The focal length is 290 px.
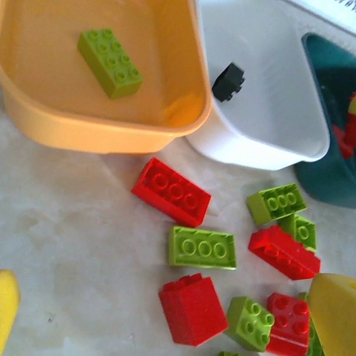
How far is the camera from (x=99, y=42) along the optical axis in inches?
10.50

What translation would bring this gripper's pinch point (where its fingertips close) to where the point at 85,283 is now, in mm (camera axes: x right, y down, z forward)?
(-61, 40, 110)

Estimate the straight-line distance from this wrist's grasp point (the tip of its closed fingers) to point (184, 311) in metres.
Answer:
0.12

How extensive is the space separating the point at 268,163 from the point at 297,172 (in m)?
0.09

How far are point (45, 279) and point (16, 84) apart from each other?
0.16 metres

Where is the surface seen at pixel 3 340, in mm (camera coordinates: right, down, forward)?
(-53, 49, 85)

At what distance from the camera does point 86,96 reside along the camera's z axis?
0.852 feet

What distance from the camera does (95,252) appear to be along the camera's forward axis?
215mm

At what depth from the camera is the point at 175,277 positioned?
241mm

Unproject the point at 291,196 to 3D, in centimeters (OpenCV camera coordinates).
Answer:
(12.3, 2.0, 32.5)

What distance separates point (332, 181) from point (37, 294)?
319 millimetres

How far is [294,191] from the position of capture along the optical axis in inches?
13.05

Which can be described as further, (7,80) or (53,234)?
(53,234)

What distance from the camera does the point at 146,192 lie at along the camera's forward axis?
237 millimetres

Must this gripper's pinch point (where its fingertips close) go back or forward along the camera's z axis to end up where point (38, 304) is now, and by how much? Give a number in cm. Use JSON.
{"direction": "forward", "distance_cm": 9.0}

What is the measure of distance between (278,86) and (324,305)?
1.160ft

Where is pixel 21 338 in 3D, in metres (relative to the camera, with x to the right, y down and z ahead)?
(-0.096, 0.099, 0.172)

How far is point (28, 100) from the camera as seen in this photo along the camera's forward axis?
0.16 metres

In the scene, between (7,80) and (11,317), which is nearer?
(11,317)

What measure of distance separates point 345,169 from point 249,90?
6.15 inches

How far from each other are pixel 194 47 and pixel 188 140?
8.7 cm

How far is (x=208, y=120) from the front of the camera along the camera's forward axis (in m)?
0.26

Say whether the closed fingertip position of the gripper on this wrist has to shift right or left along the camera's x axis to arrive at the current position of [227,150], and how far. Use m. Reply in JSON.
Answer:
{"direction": "right", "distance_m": 0.051}

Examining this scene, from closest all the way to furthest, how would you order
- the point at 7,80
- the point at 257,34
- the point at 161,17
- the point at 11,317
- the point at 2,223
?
the point at 11,317
the point at 7,80
the point at 2,223
the point at 161,17
the point at 257,34

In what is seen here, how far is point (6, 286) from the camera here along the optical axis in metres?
0.09

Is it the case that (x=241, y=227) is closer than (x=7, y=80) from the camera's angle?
No

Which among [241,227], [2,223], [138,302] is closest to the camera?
[2,223]
